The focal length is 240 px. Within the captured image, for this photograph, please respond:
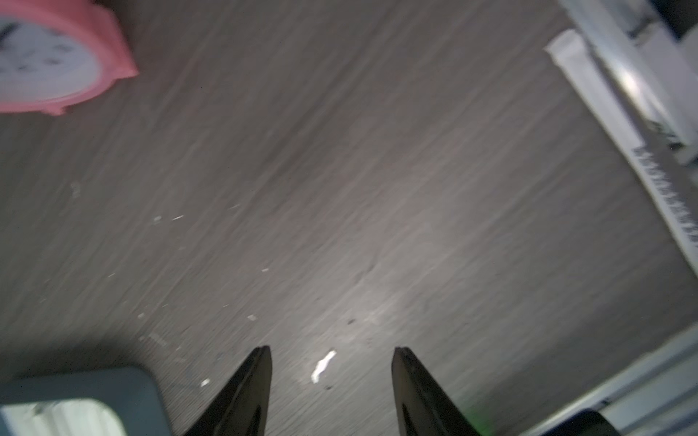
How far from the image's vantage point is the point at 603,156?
15.8 centimetres

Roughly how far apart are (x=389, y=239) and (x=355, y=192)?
1.66 inches

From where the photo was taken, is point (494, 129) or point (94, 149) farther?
point (94, 149)

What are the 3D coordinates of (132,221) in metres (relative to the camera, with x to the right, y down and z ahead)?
(-0.174, 0.002, 0.205)

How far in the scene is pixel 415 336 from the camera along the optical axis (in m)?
0.196

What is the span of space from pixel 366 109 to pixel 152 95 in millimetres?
160

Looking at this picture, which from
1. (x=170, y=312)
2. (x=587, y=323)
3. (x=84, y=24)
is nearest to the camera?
(x=84, y=24)

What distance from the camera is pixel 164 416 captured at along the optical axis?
0.756 ft

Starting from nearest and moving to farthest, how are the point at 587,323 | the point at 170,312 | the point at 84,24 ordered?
the point at 84,24 → the point at 587,323 → the point at 170,312

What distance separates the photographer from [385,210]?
180 millimetres

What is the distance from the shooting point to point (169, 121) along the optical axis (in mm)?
185

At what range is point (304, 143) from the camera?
178mm

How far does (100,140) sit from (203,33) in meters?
0.116

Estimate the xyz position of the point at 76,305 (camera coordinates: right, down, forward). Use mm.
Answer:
(-246, 76, 228)

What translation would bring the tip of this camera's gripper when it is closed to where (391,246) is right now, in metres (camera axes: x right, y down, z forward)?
(0.039, -0.031, 0.089)

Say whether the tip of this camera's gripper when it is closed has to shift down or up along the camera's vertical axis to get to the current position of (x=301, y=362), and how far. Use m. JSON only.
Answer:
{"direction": "down", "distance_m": 0.065}

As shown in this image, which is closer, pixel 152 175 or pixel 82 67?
pixel 82 67

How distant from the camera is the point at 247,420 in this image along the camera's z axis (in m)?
0.066

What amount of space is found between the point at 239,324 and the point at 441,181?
197mm

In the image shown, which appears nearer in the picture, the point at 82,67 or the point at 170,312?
the point at 82,67

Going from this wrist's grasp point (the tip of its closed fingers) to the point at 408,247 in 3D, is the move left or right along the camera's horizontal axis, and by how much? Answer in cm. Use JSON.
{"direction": "right", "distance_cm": 5.1}

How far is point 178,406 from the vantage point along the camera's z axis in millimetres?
237

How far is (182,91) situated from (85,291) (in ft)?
0.641

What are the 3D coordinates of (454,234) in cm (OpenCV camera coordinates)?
(8.4, 1.0, 17.8)

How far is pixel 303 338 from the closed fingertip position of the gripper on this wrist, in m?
0.124

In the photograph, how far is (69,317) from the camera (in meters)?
0.231

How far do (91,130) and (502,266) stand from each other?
33.2 cm
